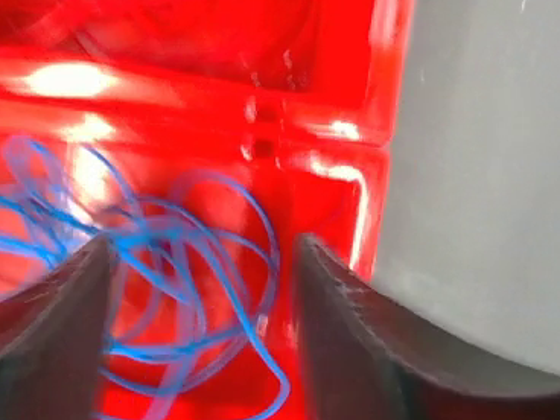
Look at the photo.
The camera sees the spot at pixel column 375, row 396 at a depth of 9.8 centimetres.
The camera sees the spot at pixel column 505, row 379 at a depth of 7.0 centimetres.
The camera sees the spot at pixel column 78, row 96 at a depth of 15.7 centimetres.
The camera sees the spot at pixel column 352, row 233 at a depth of 17.2 centimetres.
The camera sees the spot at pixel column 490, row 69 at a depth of 25.4 centimetres.
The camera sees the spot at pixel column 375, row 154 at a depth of 17.2 centimetres.
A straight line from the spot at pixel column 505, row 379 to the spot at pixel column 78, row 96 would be 12.8 centimetres long.
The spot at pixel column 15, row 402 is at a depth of 8.7 centimetres.
